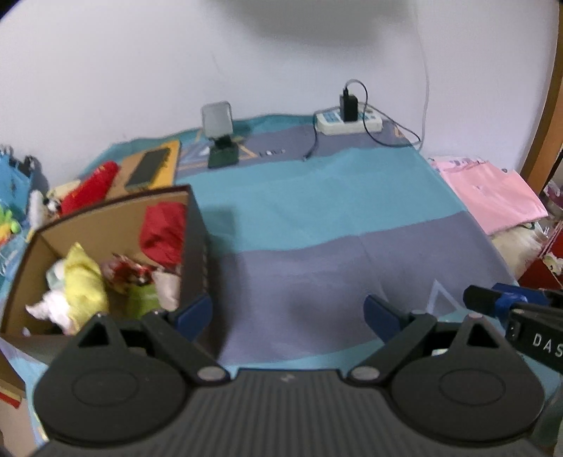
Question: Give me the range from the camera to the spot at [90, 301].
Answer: about 22.0 centimeters

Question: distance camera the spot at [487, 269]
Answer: about 33.4 centimeters

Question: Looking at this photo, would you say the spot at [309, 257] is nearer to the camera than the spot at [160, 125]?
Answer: yes

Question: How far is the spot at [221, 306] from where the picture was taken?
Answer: about 32.8 centimeters

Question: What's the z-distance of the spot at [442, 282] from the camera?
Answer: about 33.1 centimeters

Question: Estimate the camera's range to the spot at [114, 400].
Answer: about 4.1 centimeters

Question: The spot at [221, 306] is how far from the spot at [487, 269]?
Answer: about 41.1 centimeters

